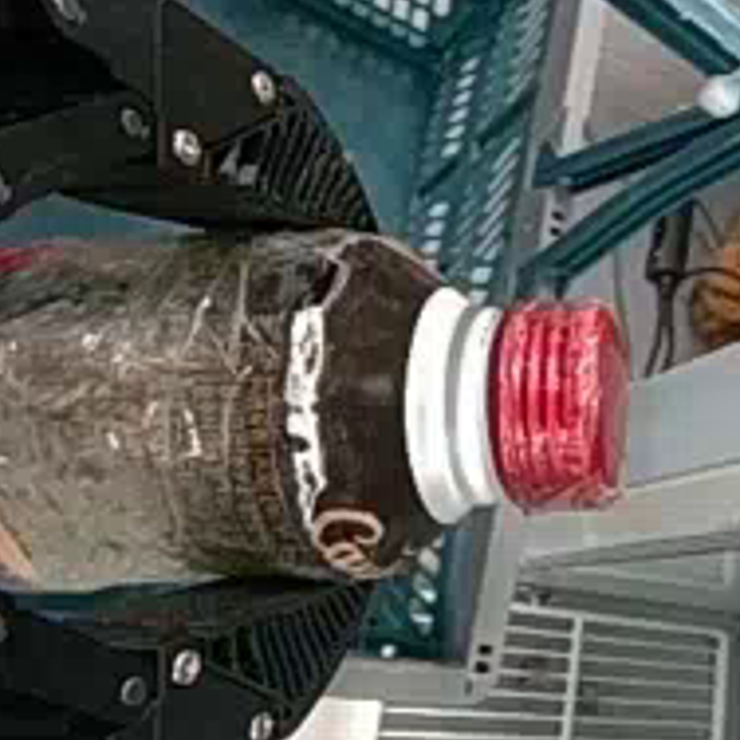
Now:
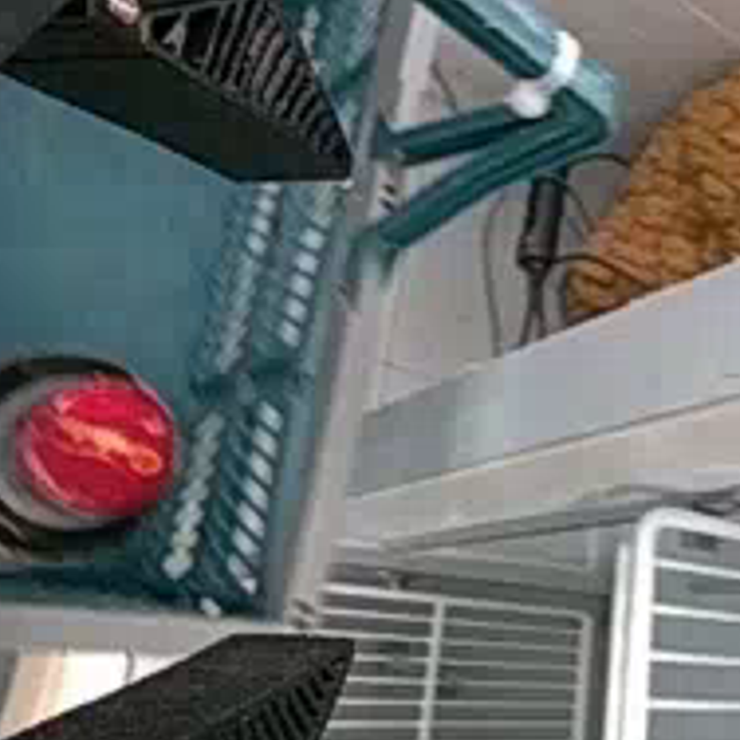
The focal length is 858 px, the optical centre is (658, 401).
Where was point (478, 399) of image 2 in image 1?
[636, 419]
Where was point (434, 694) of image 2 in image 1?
[574, 710]
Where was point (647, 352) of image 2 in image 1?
out of view
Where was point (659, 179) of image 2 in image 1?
out of view
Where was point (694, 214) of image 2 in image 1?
out of view
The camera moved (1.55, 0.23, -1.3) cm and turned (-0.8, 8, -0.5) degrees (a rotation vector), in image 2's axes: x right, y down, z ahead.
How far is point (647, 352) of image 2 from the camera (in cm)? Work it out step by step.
Match in image 1: out of view, so can't triangulate
Depth ≈ 25.6 cm
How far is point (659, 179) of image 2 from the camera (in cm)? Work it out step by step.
Match in image 1: out of view, so can't triangulate
Depth ≈ 114.0 cm
